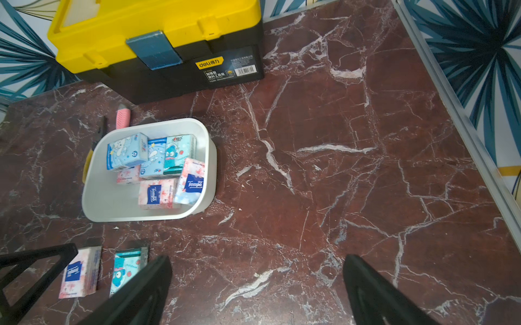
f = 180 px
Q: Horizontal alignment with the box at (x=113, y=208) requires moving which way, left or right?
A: Left.
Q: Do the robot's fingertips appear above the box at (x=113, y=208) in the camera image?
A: No.
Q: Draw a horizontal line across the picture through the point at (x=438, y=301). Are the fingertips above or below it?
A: Above.
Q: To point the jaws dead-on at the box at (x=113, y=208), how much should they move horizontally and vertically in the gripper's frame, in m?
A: Left by 0.289 meters; down by 0.157 meters.
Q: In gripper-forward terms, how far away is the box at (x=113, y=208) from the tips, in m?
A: About 0.223 meters.
